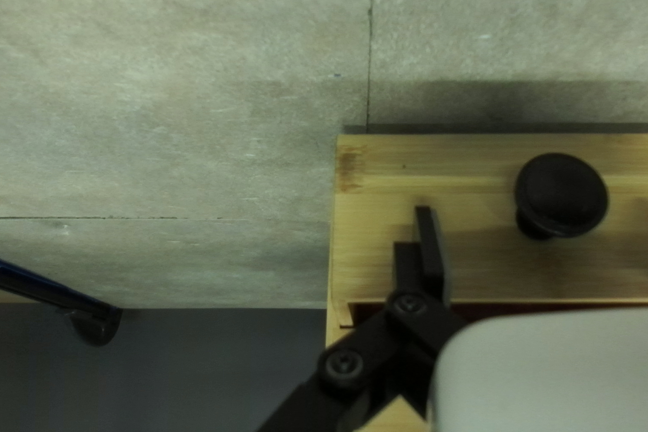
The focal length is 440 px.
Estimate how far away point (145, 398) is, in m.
0.555
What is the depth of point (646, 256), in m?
0.163
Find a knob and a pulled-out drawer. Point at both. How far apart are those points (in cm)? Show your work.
Knob: at (565, 192), depth ≈ 15.9 cm
Pulled-out drawer: at (472, 168), depth ≈ 17.6 cm
Difference in the image plane ≈ 3.1 cm
Depth difference = 17.6 − 15.9 = 1.7 cm
Total distance = √(difference in the image plane² + depth difference²) = √(3.1² + 1.7²) = 3.5 cm
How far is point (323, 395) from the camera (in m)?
0.093
